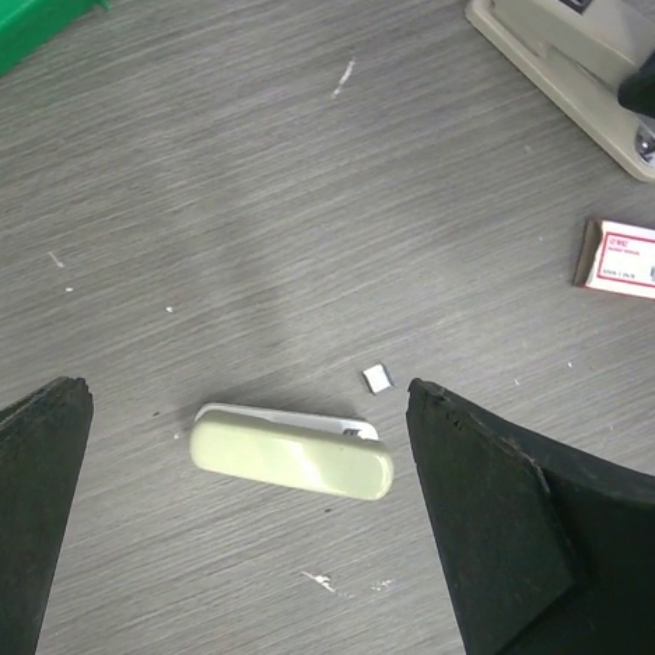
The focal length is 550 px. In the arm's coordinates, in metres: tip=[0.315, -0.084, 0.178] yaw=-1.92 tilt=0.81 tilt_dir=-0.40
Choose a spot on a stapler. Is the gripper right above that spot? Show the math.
Stapler: at (610, 67)
Spot straight below the gripper: (232, 335)
Gap right in the image ≈ 0.184 m
Gap up in the image ≈ 0.135 m
Image right, in the arm's axes = (cos(yaw), sin(yaw)) = (cos(-1.92), sin(-1.92)) = (-0.342, -0.940)
Image up, in the arm's axes = (-sin(yaw), cos(yaw)) = (0.940, -0.342)
Move = gap right × image right + gap up × image up = 0.184 × (-0.342, -0.940) + 0.135 × (0.940, -0.342) = (0.064, -0.219) m
New position = tip + move = (0.315, -0.084) + (0.064, -0.219) = (0.379, -0.303) m
Length of the move = √(0.064² + (-0.219)²) = 0.228 m
Lined up (within 0.02 m)? 0.228 ≥ 0.02, so no
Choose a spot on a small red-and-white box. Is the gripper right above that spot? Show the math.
Small red-and-white box: at (626, 259)
Spot straight below the gripper: (232, 335)
Gap right in the image ≈ 0.225 m
Gap up in the image ≈ 0.043 m
Image right, in the arm's axes = (cos(yaw), sin(yaw)) = (cos(-1.92), sin(-1.92)) = (-0.342, -0.940)
Image up, in the arm's axes = (-sin(yaw), cos(yaw)) = (0.940, -0.342)
Move = gap right × image right + gap up × image up = 0.225 × (-0.342, -0.940) + 0.043 × (0.940, -0.342) = (-0.037, -0.226) m
New position = tip + move = (0.315, -0.084) + (-0.037, -0.226) = (0.278, -0.310) m
Length of the move = √((-0.037)² + (-0.226)²) = 0.229 m
Lined up (within 0.02 m)? 0.229 ≥ 0.02, so no
